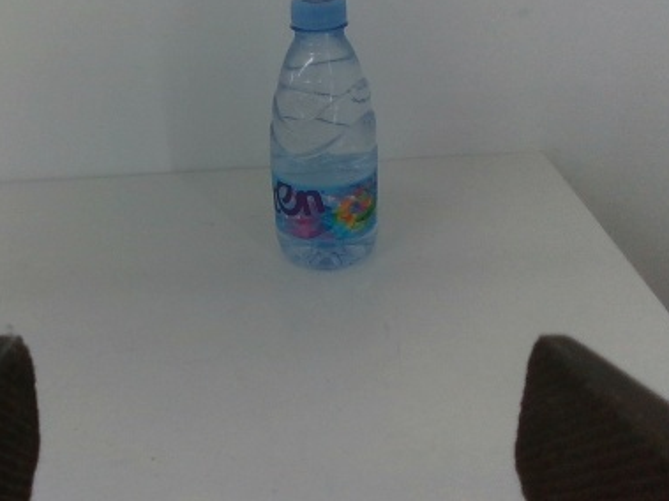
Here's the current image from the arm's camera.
Input: Give the distance from the end effector fingertips to the bottle. Measure in cm.
Output: 35.4 cm
